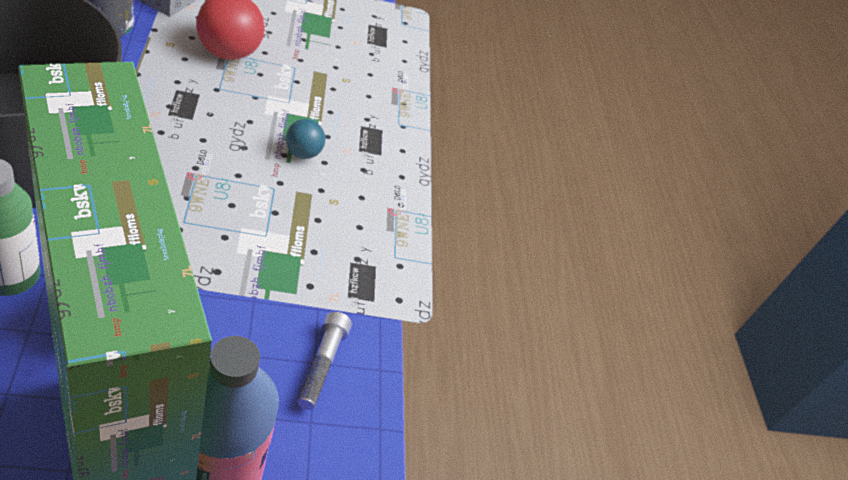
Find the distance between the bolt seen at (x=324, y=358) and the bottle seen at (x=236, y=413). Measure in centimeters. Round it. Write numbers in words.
nineteen centimetres
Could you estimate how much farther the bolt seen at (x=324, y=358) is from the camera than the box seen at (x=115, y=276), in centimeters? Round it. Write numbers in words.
thirty-five centimetres
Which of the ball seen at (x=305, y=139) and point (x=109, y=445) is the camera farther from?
the ball seen at (x=305, y=139)
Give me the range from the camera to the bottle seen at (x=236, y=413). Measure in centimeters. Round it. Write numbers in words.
fifty-two centimetres
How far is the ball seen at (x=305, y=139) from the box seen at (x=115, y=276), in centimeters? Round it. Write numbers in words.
fifty-two centimetres
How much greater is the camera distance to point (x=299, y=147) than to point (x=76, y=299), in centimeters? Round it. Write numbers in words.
fifty-two centimetres
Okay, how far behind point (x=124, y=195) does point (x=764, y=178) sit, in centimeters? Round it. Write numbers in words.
two hundred twenty-two centimetres
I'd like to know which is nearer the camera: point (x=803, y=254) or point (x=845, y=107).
point (x=803, y=254)
